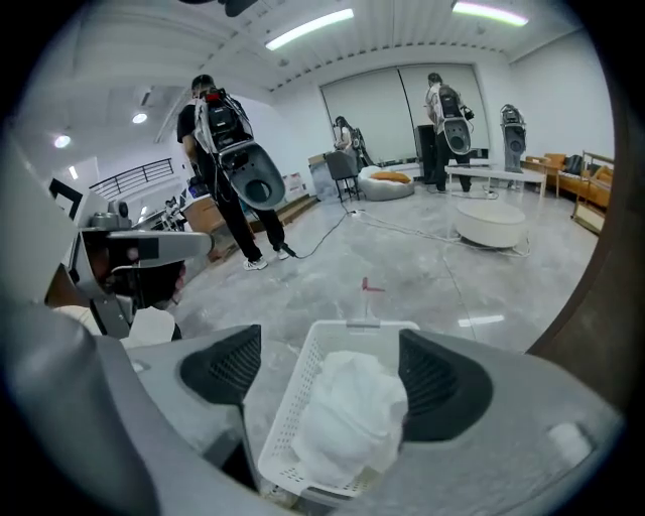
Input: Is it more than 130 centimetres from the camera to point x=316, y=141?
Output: Yes
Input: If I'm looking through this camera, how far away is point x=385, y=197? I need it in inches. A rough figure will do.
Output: It's about 79 inches away.
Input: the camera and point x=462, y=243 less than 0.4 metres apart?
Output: No
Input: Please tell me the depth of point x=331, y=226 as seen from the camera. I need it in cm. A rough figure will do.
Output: Approximately 165 centimetres.
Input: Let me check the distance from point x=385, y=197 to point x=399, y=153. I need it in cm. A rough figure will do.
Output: approx 186 centimetres
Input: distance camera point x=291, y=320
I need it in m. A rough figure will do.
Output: About 0.66 metres from the camera.
